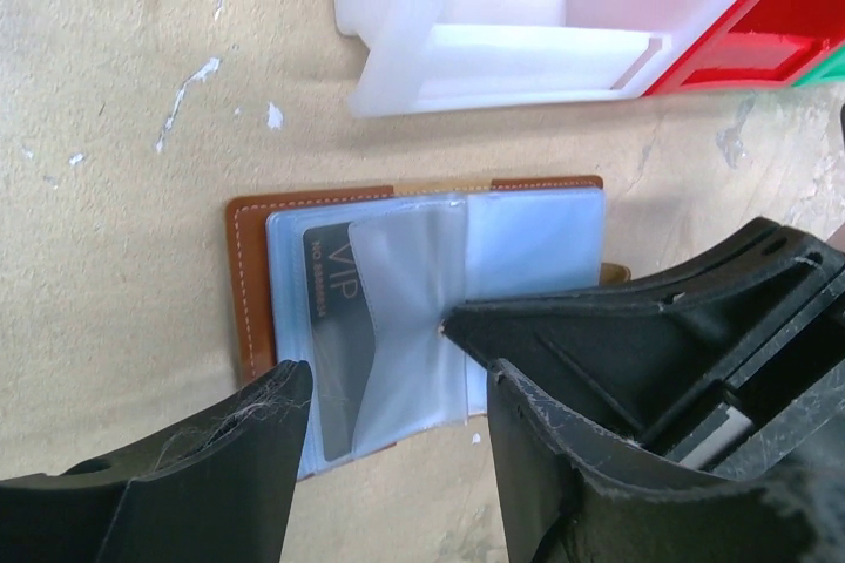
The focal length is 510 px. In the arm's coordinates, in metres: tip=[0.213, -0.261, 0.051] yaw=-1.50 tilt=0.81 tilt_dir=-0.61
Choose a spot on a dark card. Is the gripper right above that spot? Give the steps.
Dark card: pixel (337, 302)
Where the gripper would land: (347, 339)
Error right in the image ≈ -0.003 m
Error up in the image ≈ 0.014 m
Image right, in the arm's axes = (cos(yaw), sin(yaw)) = (cos(-1.50), sin(-1.50)) = (0.071, -0.997)
Image up, in the arm's axes = (-sin(yaw), cos(yaw)) = (0.997, 0.071)
Move = error right × image right + error up × image up = -0.003 × (0.071, -0.997) + 0.014 × (0.997, 0.071) = (0.014, 0.004) m
Target = tip + move = (0.213, -0.261) + (0.014, 0.004) = (0.227, -0.257) m
Distance to move = √(0.014² + 0.004²) = 0.015 m
Lined up (within 0.02 m)? 0.015 < 0.02, so yes
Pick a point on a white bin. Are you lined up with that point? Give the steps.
White bin: pixel (465, 53)
Where the gripper would land: (347, 339)
Error right in the image ≈ 0.019 m
Error up in the image ≈ 0.088 m
Image right, in the arm's axes = (cos(yaw), sin(yaw)) = (cos(-1.50), sin(-1.50)) = (0.071, -0.997)
Image up, in the arm's axes = (-sin(yaw), cos(yaw)) = (0.997, 0.071)
Move = error right × image right + error up × image up = 0.019 × (0.071, -0.997) + 0.088 × (0.997, 0.071) = (0.089, -0.013) m
Target = tip + move = (0.213, -0.261) + (0.089, -0.013) = (0.302, -0.274) m
Distance to move = √(0.089² + (-0.013)²) = 0.090 m
Lined up (within 0.02 m)? 0.090 ≥ 0.02, so no
